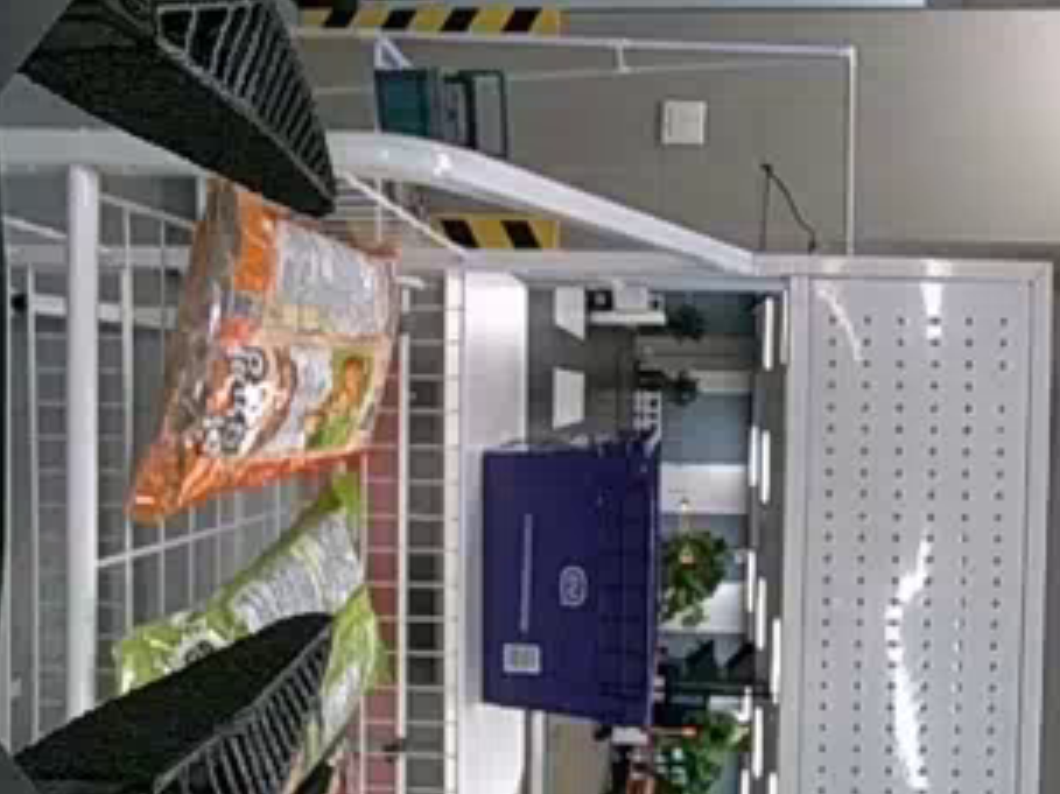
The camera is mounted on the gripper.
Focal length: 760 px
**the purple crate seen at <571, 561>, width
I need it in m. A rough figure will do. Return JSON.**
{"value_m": 0.33}

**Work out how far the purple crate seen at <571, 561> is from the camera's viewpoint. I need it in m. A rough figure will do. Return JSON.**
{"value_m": 1.43}

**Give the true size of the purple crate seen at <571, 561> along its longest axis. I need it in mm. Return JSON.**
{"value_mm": 507}

